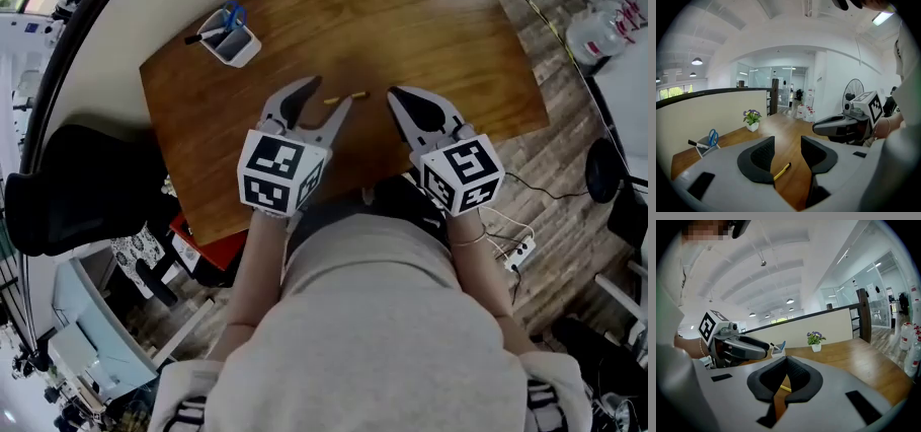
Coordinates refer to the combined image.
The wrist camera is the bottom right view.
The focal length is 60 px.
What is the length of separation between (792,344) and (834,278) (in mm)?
4304

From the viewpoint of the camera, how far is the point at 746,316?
4.925 m

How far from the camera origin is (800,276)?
3237 mm

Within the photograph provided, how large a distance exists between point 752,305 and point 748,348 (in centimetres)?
578.6

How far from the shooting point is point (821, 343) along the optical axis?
0.684m

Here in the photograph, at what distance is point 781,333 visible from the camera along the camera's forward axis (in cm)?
72.9

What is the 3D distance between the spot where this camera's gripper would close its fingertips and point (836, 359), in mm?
341

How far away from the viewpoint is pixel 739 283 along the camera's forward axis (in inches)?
96.31

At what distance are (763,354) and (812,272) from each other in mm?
3145

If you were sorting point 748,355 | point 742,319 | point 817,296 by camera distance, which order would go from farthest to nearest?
point 742,319
point 817,296
point 748,355

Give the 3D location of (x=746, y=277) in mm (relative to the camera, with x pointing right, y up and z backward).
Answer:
(-2057, 2341, -2274)

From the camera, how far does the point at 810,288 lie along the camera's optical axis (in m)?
2.889

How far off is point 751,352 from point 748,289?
4.363m

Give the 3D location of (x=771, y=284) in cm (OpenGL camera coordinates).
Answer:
(-99.6, 246.8, -338.7)

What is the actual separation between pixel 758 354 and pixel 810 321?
67.1 cm

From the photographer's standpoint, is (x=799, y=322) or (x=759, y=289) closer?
(x=799, y=322)

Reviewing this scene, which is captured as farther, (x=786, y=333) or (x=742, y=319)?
(x=742, y=319)

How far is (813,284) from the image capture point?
2.472m

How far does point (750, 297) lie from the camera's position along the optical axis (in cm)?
389.5

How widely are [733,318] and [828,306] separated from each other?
5.991 meters

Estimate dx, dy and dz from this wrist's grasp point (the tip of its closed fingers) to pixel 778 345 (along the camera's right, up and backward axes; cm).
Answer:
(-7.9, -13.1, -43.0)

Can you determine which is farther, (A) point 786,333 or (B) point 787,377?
(A) point 786,333

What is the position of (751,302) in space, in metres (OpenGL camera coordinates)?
(-2.891, 1.773, -4.386)

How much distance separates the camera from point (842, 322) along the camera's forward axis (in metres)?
0.657

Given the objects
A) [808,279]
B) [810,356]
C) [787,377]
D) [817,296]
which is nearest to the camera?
[787,377]

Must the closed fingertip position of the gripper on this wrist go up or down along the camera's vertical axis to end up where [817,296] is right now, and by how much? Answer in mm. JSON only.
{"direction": "up", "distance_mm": 1546}

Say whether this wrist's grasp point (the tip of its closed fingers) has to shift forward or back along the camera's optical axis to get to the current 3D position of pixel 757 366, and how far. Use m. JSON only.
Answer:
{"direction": "back", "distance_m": 0.040}
